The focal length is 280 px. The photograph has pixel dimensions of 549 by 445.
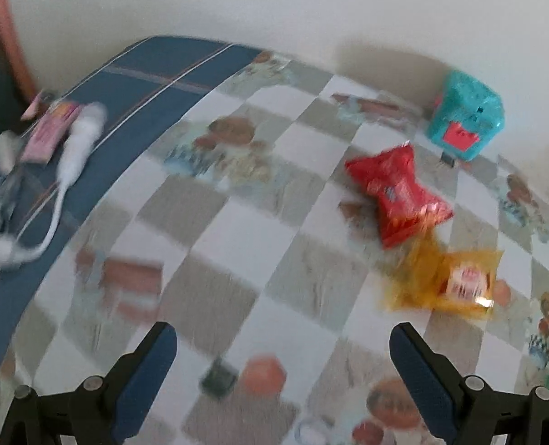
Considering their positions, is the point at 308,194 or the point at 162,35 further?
the point at 162,35

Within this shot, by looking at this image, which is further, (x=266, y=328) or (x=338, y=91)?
(x=338, y=91)

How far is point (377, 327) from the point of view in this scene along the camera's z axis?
193 mm

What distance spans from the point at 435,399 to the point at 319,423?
12.9cm

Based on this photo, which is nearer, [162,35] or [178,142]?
[178,142]

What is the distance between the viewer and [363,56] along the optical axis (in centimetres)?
33.5

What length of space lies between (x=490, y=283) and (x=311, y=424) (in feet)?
0.576

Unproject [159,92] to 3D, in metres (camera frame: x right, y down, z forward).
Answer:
(-0.155, -0.179, 0.328)

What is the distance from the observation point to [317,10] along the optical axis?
31.0cm

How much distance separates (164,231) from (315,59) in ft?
1.107

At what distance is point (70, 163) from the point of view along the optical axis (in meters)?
0.237

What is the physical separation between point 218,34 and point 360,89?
268 millimetres

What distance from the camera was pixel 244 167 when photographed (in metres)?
0.263

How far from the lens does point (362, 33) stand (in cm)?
30.9

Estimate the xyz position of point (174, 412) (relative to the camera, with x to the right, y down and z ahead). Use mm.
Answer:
(-72, 132, 154)

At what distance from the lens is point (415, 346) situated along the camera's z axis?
0.083 m

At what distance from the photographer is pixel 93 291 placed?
0.194 metres
